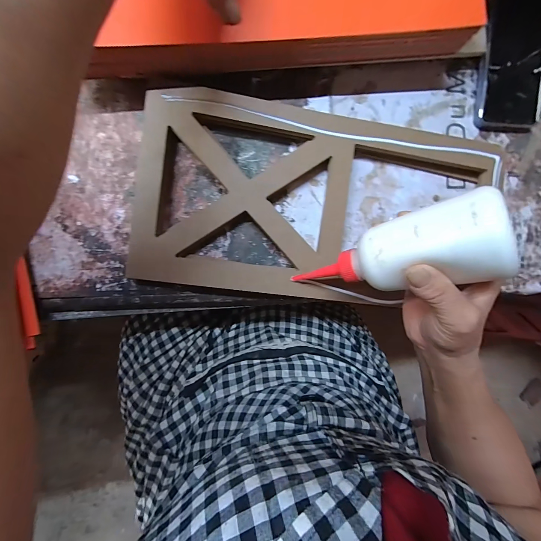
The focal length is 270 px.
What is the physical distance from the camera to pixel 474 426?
241 mm

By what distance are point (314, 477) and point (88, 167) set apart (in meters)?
0.328

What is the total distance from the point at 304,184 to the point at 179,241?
15.0 centimetres

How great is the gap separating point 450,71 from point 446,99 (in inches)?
1.28

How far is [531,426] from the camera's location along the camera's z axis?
125.3cm

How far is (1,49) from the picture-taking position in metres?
0.084

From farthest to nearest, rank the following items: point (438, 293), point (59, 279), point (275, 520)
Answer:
point (59, 279) → point (438, 293) → point (275, 520)

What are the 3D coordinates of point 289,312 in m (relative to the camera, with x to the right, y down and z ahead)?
(0.027, 0.059, 0.385)

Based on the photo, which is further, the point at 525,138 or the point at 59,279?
the point at 525,138

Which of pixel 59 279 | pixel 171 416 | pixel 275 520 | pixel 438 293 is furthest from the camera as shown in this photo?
pixel 171 416

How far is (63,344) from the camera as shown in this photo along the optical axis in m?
0.869

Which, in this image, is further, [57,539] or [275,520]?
[57,539]

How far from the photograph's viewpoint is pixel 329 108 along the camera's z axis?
308 millimetres

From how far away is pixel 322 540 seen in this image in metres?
0.126

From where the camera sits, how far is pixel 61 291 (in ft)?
0.887

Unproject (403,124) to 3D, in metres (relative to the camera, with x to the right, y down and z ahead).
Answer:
(0.156, -0.172, 0.321)

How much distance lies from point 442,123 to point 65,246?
0.444 metres

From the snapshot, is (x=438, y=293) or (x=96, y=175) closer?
(x=438, y=293)

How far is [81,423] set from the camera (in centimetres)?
94.9

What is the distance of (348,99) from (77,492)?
1364mm

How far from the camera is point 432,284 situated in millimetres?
189

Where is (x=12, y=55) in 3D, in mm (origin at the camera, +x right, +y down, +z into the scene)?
(-82, -68, 87)

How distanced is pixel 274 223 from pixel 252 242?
3.3 centimetres
